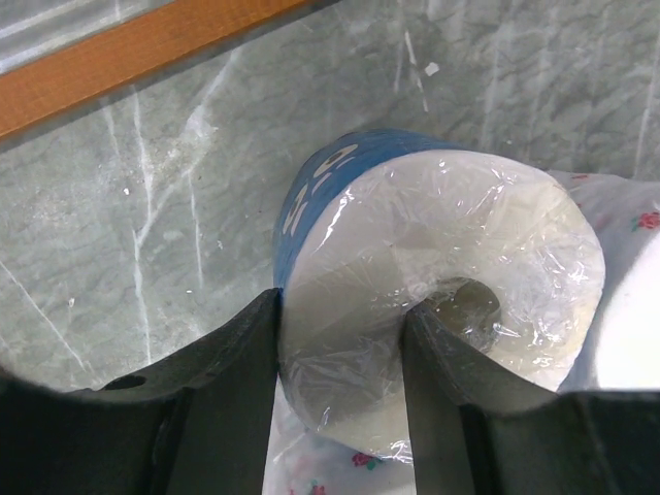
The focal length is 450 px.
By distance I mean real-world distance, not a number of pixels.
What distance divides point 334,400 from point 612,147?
23.1 cm

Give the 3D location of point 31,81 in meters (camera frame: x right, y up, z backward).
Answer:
(-0.117, 0.065, -0.183)

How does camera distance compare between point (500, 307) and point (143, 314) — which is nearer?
point (500, 307)

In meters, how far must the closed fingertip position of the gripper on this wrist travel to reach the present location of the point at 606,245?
0.099

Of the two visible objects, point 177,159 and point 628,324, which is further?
point 177,159

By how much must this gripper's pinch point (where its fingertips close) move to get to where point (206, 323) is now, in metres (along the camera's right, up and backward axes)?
(-0.070, -0.022, -0.093)

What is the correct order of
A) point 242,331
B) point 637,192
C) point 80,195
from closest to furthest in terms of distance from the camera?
1. point 242,331
2. point 637,192
3. point 80,195

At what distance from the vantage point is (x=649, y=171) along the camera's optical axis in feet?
0.863

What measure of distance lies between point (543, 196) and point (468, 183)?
0.025 meters

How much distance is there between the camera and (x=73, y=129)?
0.693ft

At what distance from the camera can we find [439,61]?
0.229m

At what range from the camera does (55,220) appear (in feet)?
0.718

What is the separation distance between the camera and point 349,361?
13.7 cm

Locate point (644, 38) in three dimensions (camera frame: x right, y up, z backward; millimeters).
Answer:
(182, 121, -242)

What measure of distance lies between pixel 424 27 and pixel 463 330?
162 mm

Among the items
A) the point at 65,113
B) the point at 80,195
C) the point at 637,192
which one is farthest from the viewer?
the point at 80,195

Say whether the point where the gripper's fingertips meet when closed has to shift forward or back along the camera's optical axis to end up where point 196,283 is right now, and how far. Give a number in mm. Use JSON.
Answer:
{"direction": "forward", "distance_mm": 87}

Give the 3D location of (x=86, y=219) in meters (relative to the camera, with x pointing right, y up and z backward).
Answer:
(-0.116, 0.014, -0.221)

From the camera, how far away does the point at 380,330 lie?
134mm

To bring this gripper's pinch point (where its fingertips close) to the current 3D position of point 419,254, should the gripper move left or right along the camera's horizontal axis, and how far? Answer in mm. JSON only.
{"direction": "right", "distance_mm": 21}

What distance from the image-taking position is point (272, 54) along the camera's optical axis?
0.709ft

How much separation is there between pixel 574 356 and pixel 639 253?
0.041 meters

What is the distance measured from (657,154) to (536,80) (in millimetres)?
98

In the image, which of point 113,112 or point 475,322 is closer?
point 475,322

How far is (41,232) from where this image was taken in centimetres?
21.9

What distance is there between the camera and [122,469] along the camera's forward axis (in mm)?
56
